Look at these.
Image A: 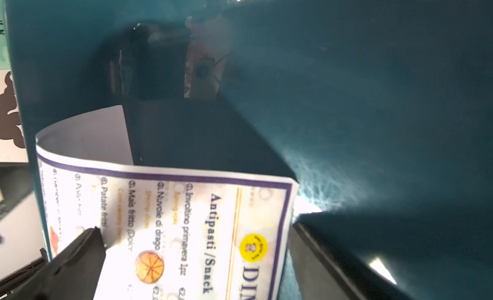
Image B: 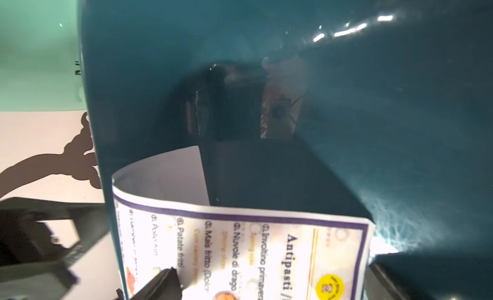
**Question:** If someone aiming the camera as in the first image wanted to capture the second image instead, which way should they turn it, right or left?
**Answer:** left

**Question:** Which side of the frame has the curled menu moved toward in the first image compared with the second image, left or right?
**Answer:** left

